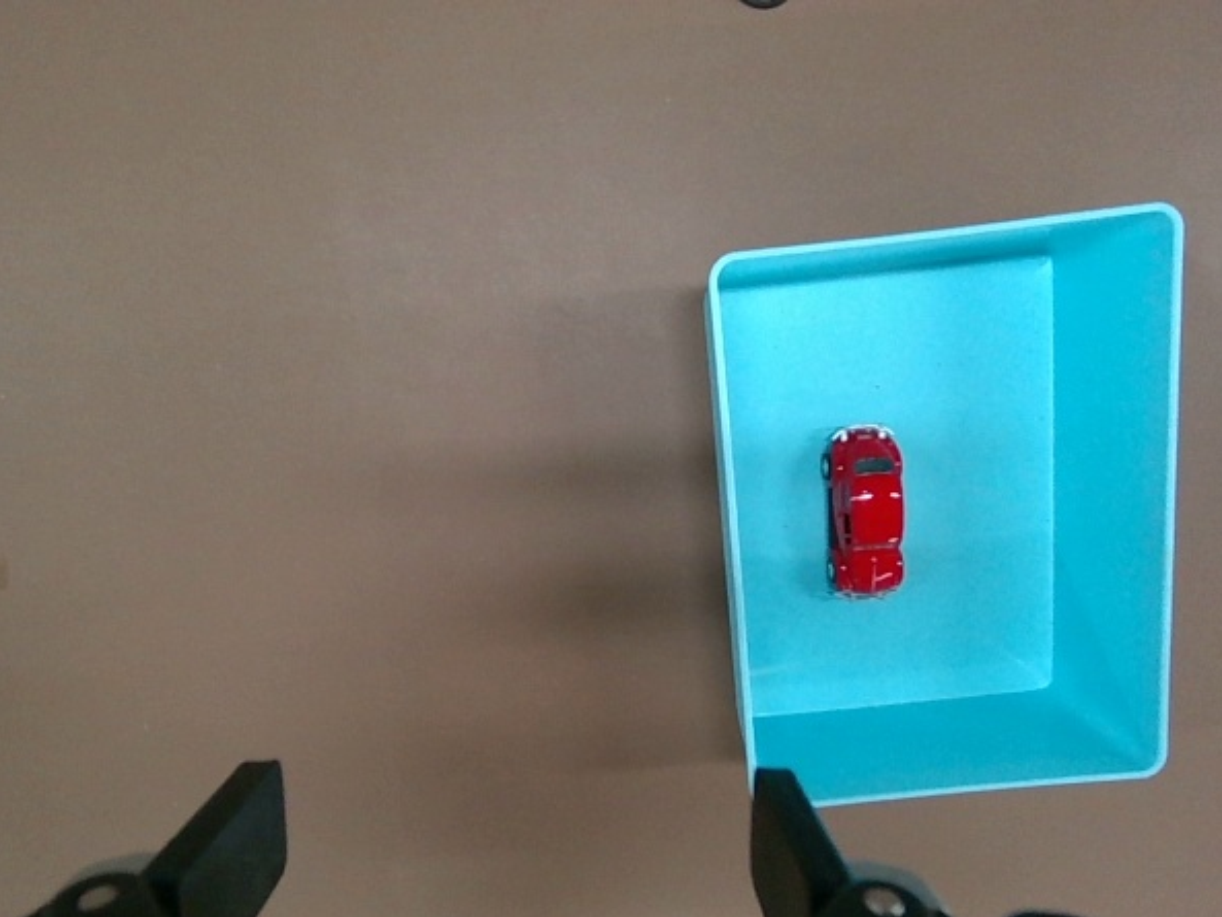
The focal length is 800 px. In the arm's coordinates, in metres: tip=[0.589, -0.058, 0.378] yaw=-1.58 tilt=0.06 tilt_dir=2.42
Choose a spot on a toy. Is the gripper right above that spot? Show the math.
Toy: at (864, 458)
Spot straight below the gripper: (577, 497)
Error right in the image ≈ 0.181 m
Error up in the image ≈ 0.030 m
Image right, in the arm's axes = (cos(yaw), sin(yaw)) = (cos(-1.58), sin(-1.58)) = (-0.009, -1.000)
Image up, in the arm's axes = (-sin(yaw), cos(yaw)) = (1.000, -0.009)
Move = error right · image right + error up · image up = 0.181 · (-0.009, -1.000) + 0.030 · (1.000, -0.009) = (0.028, -0.181) m
New position = tip + move = (0.589, -0.058) + (0.028, -0.181) = (0.617, -0.239) m
Distance to move = √(0.028² + (-0.181)²) = 0.183 m
Lined up (within 0.02 m)? 0.183 ≥ 0.02, so no
